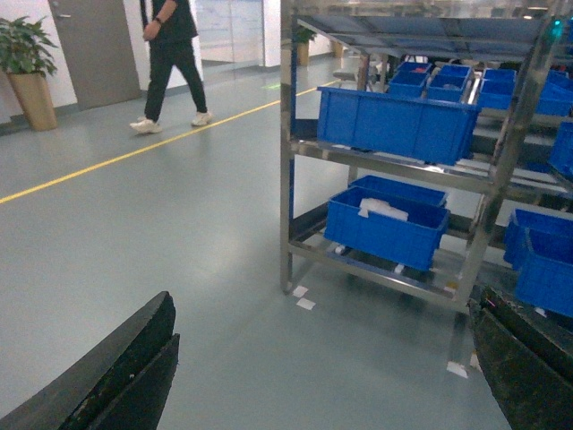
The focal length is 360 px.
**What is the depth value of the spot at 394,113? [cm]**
~107.7 centimeters

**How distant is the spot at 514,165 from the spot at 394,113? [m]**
~0.357 meters

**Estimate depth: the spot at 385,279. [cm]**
~126.8 centimeters

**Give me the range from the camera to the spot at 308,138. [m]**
~1.257 meters

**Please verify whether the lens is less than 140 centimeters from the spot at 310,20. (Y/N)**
Y

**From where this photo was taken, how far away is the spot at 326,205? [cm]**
~169.4 centimeters

